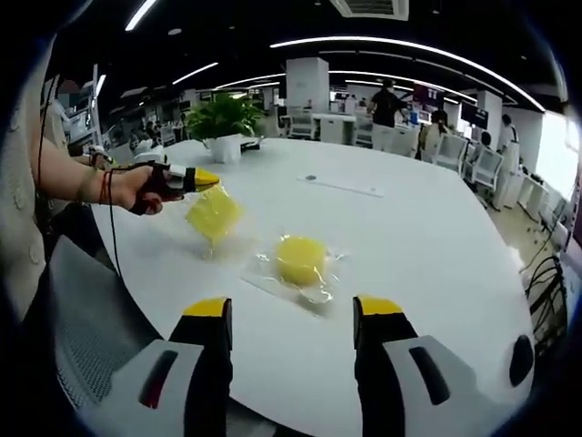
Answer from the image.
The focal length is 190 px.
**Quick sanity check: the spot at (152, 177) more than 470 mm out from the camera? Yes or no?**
No.

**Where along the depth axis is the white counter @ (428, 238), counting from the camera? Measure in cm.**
36.4 cm.

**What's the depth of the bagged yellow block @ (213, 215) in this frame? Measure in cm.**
32.5 cm.

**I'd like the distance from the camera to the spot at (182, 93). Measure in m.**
4.530 m.

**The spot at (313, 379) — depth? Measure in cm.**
16.5 cm.

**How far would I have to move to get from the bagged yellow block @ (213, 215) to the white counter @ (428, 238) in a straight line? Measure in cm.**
46.4 cm.

